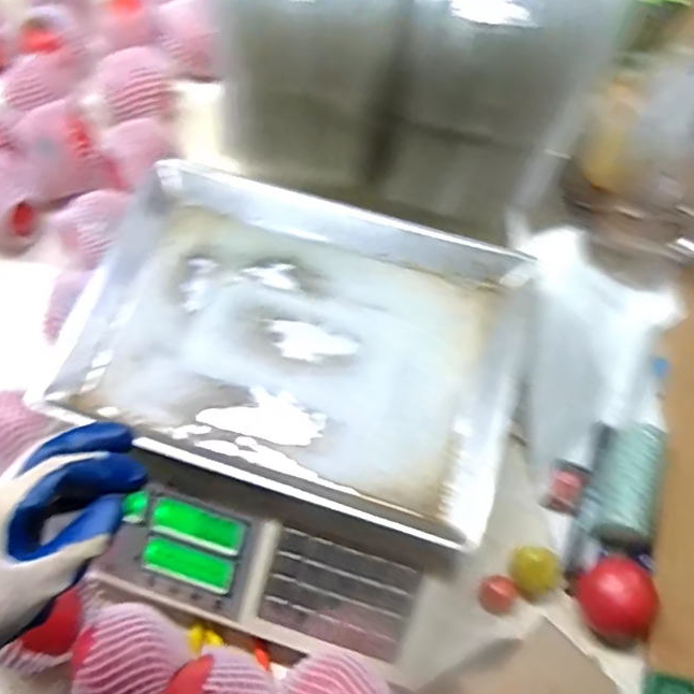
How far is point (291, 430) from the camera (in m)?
0.499
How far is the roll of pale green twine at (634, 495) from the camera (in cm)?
58.5
